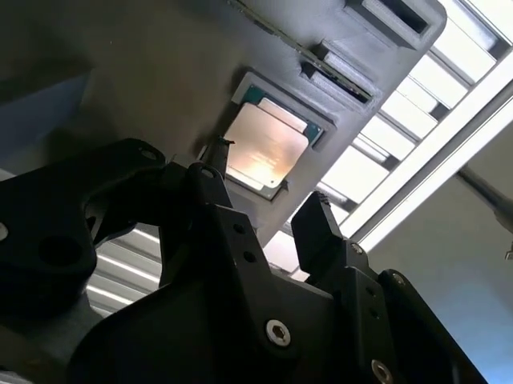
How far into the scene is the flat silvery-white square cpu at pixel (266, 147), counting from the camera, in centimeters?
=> 17.5 centimeters
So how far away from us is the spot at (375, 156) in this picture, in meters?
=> 0.202 meters
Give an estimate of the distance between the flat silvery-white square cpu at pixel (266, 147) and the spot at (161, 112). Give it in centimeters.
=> 6.3 centimeters
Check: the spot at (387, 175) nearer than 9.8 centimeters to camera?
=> No
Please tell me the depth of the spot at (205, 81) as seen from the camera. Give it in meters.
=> 0.170 meters
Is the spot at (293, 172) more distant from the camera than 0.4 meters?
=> No
